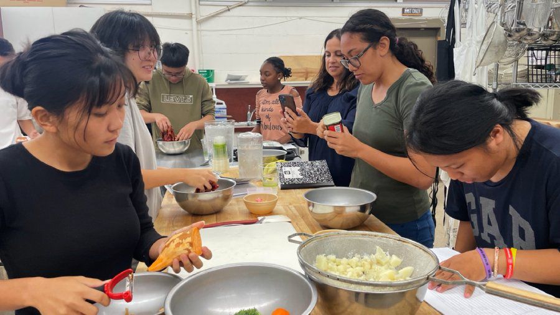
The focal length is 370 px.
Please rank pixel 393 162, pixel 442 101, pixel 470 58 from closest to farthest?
pixel 442 101 < pixel 393 162 < pixel 470 58

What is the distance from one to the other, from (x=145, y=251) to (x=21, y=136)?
275 centimetres

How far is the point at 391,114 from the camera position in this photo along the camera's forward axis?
170 centimetres

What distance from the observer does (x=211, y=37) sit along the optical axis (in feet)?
19.2

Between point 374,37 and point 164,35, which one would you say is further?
point 164,35

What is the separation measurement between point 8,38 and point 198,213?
4.91 meters

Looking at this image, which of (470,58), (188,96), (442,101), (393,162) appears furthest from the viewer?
(188,96)

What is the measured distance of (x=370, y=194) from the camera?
1533mm

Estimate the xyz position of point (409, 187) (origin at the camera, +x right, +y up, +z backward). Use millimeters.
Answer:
(598, -137, -1730)

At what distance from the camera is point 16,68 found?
992 millimetres

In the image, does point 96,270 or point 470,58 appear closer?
point 96,270

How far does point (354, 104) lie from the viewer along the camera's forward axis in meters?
2.34

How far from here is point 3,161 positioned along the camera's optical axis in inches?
39.4

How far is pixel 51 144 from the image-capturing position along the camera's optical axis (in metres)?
1.07

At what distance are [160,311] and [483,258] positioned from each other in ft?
2.85

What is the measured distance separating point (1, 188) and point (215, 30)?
17.4 feet

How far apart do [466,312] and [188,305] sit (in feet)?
2.21

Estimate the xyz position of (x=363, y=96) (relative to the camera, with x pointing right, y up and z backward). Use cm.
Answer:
(43, 31, -193)

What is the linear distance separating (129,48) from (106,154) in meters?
0.74

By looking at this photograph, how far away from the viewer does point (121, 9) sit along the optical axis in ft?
5.74

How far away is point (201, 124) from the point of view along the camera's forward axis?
3330mm

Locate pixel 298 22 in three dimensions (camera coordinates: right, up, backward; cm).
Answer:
(29, 216, -598)
